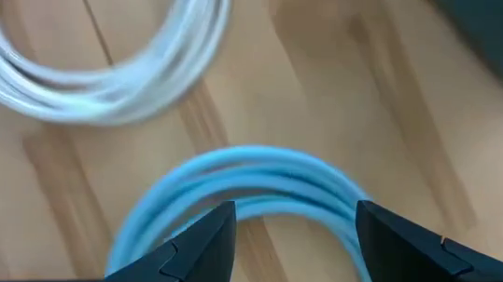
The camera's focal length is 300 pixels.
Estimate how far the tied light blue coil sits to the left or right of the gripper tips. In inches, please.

0.2 right

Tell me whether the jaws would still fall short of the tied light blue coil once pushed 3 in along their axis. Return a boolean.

false

